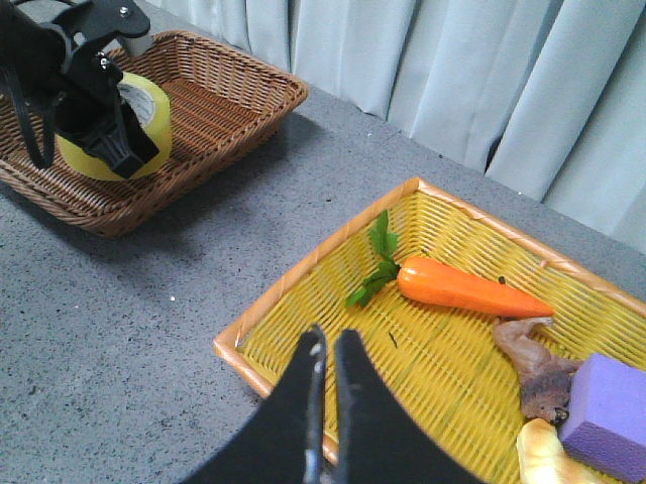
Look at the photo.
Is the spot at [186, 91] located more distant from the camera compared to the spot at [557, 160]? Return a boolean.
True
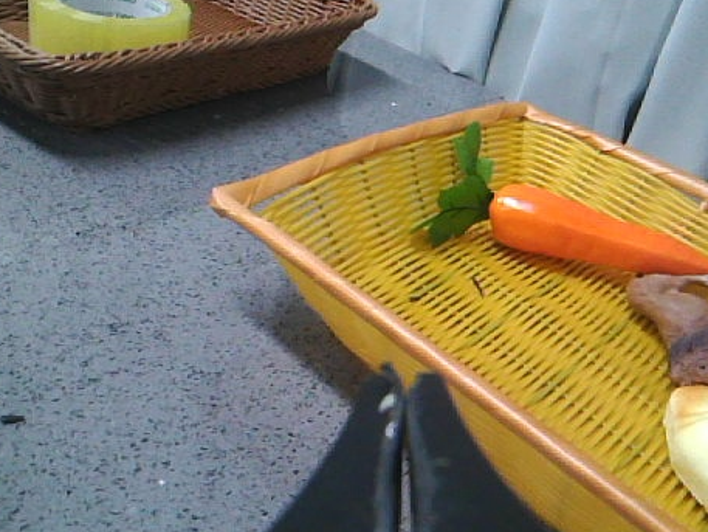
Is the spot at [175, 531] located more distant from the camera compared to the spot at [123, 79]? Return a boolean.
False
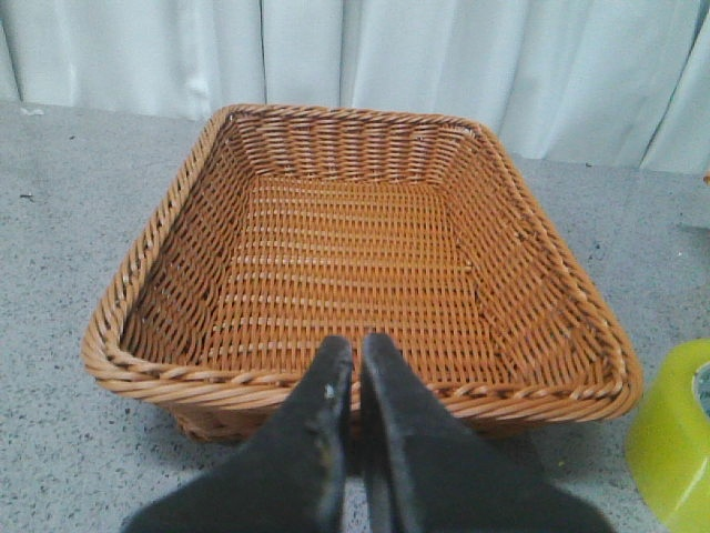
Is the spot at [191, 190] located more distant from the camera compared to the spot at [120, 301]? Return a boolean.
True
